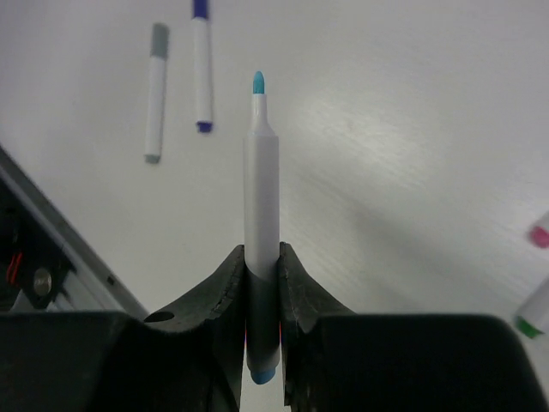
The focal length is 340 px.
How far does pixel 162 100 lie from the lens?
296 mm

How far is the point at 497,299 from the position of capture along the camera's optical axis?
7.31 inches

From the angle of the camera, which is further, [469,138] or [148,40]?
[148,40]

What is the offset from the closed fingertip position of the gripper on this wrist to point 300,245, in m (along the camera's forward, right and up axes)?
(0.088, 0.022, -0.006)

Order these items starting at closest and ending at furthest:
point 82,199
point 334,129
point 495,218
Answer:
point 495,218 → point 334,129 → point 82,199

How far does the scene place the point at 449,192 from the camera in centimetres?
19.7

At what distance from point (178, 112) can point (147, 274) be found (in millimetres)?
144

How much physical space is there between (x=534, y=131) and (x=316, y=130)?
0.409 feet

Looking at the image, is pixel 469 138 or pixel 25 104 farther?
pixel 25 104

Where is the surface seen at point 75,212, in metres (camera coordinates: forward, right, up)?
(0.345, -0.206, -0.004)

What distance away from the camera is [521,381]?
3.0 cm

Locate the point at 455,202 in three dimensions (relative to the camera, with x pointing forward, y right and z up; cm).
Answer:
(19.6, 10.4, 0.3)

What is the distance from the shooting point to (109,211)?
32.3cm

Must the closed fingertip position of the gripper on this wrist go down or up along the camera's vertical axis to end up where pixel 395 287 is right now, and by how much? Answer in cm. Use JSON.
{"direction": "down", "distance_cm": 2.9}

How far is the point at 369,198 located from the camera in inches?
8.56

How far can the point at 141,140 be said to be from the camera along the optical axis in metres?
0.306

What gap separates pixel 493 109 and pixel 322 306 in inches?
6.87

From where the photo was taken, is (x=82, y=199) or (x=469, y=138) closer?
(x=469, y=138)

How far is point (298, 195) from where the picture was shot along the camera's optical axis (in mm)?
239

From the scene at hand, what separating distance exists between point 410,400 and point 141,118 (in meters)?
0.325

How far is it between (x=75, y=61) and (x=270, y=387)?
1.207 feet

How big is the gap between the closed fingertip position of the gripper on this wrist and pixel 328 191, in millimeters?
95

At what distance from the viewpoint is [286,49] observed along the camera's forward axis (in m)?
0.245

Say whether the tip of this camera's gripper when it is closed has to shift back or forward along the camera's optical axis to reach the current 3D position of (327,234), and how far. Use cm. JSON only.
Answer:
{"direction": "forward", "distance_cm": 8.0}

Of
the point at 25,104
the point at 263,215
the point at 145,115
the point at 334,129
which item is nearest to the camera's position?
the point at 263,215

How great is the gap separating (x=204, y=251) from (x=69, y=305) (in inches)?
7.20

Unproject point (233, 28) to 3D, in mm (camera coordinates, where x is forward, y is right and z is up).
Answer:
(266, -34, 142)
